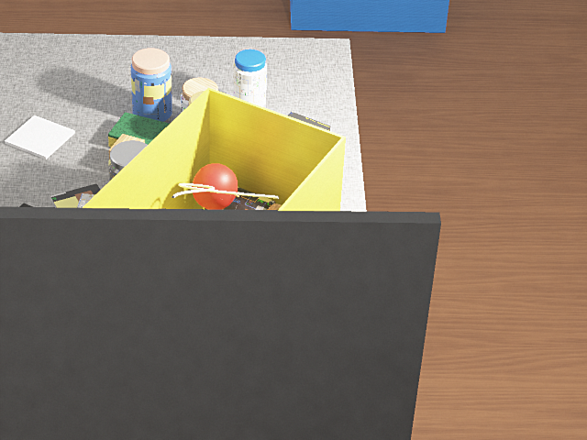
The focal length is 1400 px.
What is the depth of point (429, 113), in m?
3.930
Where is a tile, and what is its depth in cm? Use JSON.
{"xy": [39, 137], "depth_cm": 257.6}
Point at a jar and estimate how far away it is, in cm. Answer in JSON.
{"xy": [250, 77], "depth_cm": 255.3}
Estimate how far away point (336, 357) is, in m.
1.784
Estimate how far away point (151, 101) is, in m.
2.586
